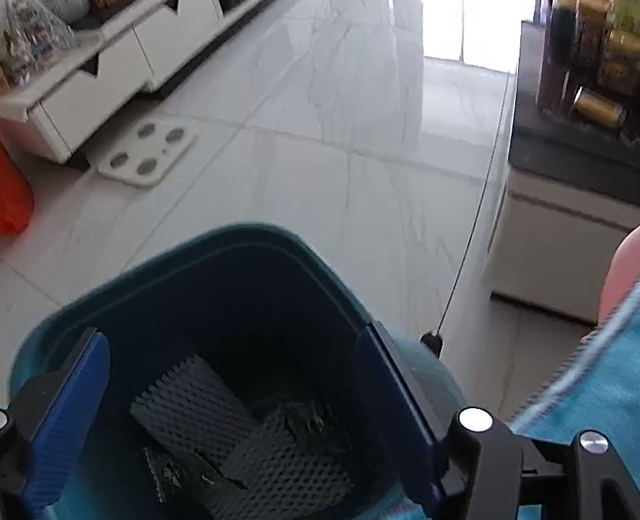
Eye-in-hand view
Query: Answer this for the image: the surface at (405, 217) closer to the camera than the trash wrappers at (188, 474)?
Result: No.
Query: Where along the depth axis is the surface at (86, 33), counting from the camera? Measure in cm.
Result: 120.7 cm.
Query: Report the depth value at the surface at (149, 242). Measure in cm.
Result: 115.5 cm.
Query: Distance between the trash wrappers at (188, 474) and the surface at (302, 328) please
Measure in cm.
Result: 14.9 cm.
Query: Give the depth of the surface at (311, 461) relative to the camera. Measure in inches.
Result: 13.5 in.
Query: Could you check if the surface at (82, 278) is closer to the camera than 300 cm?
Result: Yes.
